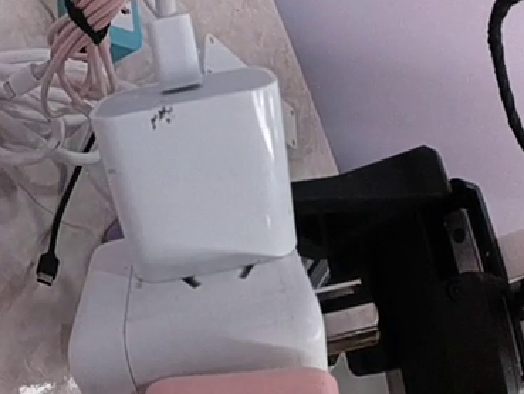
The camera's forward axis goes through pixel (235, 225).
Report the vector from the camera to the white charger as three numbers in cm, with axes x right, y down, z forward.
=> -0.8, -1.4, 10.5
